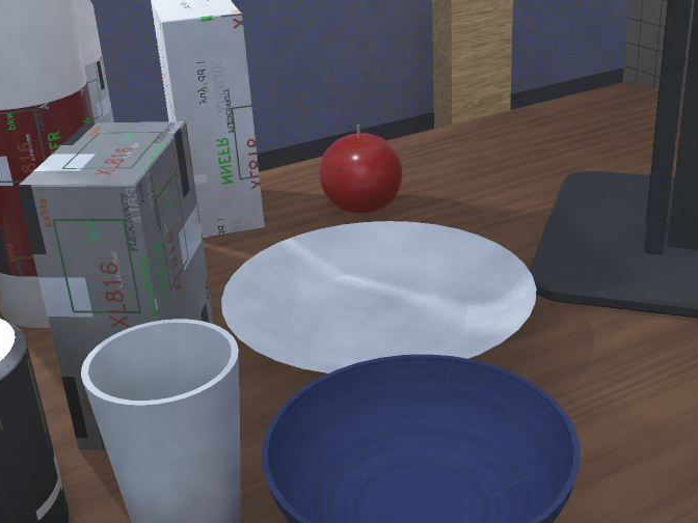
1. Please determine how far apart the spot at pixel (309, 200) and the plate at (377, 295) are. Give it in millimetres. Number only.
187
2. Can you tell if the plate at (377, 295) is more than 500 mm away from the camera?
yep
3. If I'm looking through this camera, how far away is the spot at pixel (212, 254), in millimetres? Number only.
736
